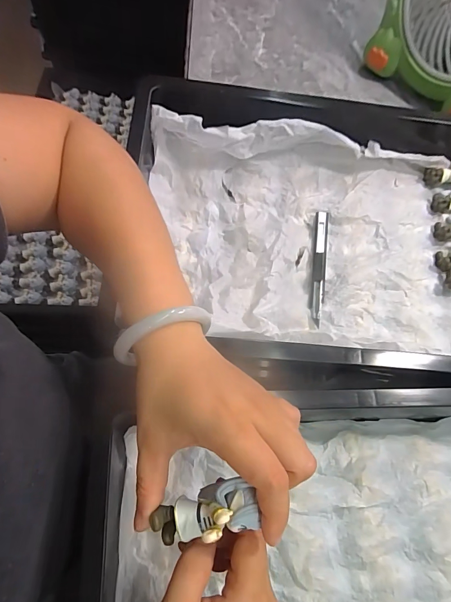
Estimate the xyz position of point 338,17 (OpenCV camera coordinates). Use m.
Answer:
(0.181, -0.438, 0.649)

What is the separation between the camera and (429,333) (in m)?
0.374

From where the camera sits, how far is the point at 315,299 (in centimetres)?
38.1

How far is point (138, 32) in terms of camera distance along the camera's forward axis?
4.560 feet

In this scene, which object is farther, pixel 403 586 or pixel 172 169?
pixel 172 169

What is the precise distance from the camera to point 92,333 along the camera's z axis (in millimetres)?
615

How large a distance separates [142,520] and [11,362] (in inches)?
4.80

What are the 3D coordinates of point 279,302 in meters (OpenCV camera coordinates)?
(0.056, 0.009, 0.368)

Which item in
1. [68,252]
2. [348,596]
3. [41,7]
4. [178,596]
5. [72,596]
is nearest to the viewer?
[178,596]

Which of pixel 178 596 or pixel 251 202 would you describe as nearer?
pixel 178 596

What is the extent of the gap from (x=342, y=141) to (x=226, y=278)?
0.689 feet

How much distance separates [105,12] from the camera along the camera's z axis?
53.30 inches

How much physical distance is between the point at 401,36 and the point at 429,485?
0.580 m

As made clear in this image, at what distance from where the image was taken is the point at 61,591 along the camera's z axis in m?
0.323

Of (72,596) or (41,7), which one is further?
(41,7)

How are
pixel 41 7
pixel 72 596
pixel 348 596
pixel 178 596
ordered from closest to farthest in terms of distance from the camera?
1. pixel 178 596
2. pixel 348 596
3. pixel 72 596
4. pixel 41 7

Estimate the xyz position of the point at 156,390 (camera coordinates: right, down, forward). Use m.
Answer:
(-0.038, 0.052, 0.183)

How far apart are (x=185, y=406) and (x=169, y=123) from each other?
0.316m

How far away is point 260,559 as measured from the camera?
163 millimetres

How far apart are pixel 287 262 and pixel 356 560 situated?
29.8cm

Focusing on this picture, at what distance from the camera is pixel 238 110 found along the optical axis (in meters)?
0.430

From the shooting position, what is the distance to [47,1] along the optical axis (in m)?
1.353

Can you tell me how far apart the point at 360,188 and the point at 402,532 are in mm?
377
